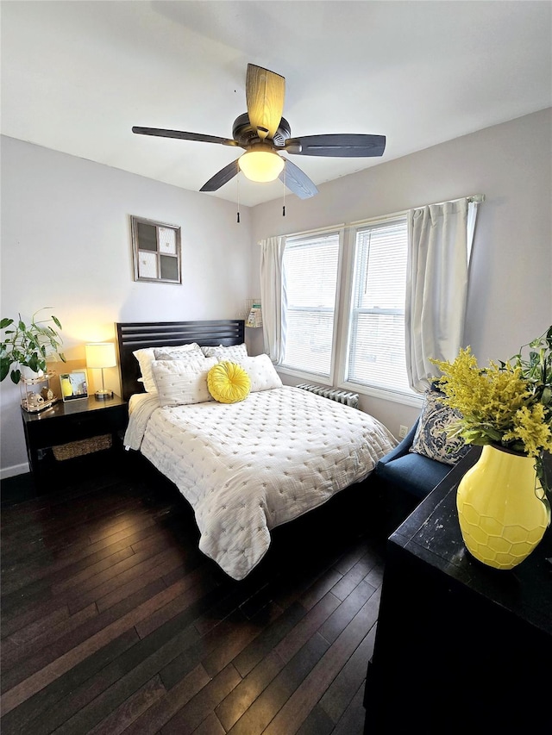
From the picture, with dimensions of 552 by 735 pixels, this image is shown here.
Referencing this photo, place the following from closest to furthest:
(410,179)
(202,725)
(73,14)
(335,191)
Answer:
(202,725)
(73,14)
(410,179)
(335,191)

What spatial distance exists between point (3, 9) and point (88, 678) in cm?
278

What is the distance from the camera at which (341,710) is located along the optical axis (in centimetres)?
113

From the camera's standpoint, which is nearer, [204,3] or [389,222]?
[204,3]

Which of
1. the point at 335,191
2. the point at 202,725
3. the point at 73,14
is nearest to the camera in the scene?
the point at 202,725

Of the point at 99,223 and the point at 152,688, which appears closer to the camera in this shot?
the point at 152,688

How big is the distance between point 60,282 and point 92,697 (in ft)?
8.84

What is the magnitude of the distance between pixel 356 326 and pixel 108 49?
96.8 inches

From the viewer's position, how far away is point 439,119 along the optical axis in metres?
1.92

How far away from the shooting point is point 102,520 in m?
2.06

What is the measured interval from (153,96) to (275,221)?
188 cm

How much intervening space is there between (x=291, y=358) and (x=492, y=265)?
82.6 inches

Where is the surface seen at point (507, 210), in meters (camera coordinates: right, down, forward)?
(1.52, -1.03, 1.96)

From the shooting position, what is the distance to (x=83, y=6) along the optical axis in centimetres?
124

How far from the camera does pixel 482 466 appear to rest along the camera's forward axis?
2.50ft

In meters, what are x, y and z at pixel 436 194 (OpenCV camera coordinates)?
(1.22, -1.32, 2.26)

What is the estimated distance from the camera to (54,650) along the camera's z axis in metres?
1.28

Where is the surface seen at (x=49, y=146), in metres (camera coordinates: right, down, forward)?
(-1.79, -1.74, 2.35)

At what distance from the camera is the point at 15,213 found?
89.8 inches

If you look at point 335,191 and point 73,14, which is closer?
point 73,14

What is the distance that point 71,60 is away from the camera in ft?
4.99

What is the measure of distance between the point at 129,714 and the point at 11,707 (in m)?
0.44

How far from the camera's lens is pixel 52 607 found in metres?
1.46
